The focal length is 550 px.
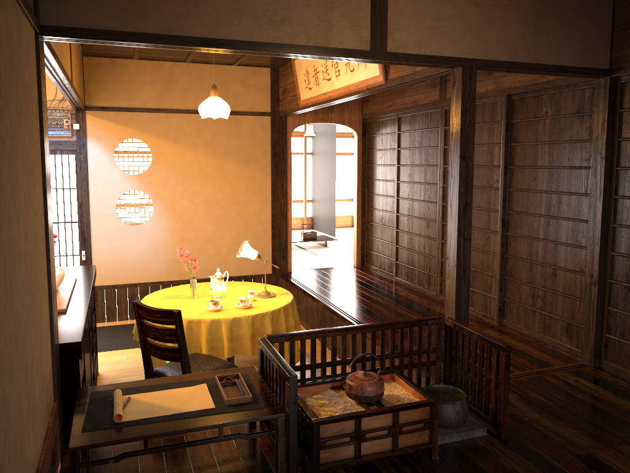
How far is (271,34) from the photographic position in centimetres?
283

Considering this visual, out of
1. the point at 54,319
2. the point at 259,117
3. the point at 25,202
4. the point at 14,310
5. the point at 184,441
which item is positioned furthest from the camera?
the point at 259,117

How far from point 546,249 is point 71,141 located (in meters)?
5.00

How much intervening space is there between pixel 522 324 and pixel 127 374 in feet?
11.3

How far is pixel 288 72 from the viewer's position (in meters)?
6.43

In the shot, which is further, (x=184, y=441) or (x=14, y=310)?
(x=184, y=441)

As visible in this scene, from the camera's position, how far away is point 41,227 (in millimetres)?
2370

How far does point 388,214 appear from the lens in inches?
268

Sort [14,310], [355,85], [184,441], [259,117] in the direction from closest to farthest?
1. [14,310]
2. [184,441]
3. [355,85]
4. [259,117]

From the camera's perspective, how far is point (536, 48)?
11.2 ft

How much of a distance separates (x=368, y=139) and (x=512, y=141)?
2.83m

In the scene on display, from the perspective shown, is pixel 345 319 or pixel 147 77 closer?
pixel 345 319

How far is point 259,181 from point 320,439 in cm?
473

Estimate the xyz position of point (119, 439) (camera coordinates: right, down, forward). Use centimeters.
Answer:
(-78, 87, 217)

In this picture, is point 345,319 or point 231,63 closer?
point 345,319

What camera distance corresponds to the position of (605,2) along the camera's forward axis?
3560mm

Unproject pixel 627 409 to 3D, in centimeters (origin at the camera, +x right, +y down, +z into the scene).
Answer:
(182, 110, 318)

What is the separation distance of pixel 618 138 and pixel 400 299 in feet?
8.98

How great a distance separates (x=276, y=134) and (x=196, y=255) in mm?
1802

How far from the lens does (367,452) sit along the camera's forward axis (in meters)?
2.54

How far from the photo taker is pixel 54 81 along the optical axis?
388 centimetres

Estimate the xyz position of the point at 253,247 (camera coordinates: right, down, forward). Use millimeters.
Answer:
(-778, 337, 6932)

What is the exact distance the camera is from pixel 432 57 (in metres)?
3.16
